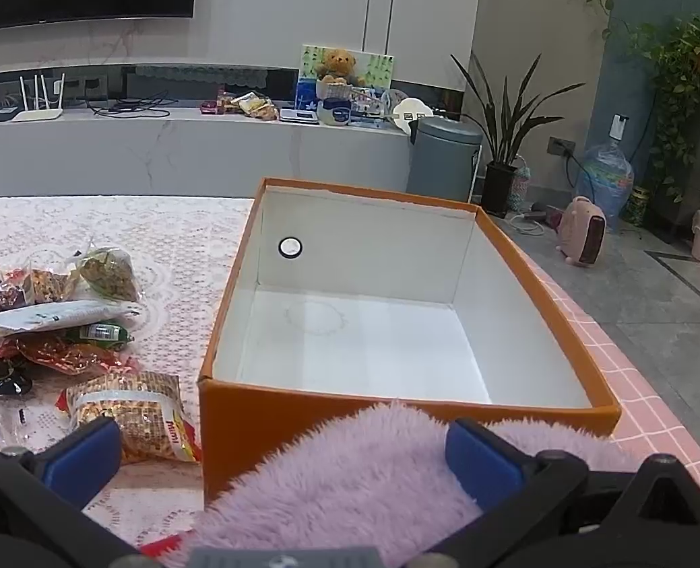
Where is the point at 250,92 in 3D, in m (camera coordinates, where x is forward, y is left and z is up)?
(1.970, 0.393, 0.798)

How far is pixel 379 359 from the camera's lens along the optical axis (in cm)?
43.9

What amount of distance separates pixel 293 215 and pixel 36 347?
0.863 ft

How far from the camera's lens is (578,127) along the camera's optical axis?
231.6 centimetres

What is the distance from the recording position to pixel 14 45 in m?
1.585

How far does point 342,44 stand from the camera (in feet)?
6.330

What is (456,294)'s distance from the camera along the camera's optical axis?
20.65 inches

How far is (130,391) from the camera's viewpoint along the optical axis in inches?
11.27

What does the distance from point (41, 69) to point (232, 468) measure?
6.936 feet

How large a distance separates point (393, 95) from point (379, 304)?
1.697 m

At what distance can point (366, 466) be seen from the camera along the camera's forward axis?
14.0 cm

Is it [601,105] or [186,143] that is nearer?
[186,143]

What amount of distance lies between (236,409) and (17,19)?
2.074 m

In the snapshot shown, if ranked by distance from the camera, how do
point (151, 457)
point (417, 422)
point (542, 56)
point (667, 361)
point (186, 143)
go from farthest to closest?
point (542, 56), point (186, 143), point (667, 361), point (151, 457), point (417, 422)

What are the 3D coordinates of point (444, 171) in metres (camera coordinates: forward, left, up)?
(1.788, -0.346, 0.404)

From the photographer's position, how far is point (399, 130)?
1926 millimetres

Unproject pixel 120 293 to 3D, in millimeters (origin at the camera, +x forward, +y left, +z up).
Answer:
(450, 219, -8)

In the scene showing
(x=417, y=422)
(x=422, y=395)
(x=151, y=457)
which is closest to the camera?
(x=417, y=422)

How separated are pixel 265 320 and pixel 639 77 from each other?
2642mm

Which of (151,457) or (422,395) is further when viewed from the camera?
(422,395)

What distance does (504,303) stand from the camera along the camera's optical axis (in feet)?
1.322

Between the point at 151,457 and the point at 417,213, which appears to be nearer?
the point at 151,457

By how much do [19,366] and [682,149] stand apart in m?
2.885
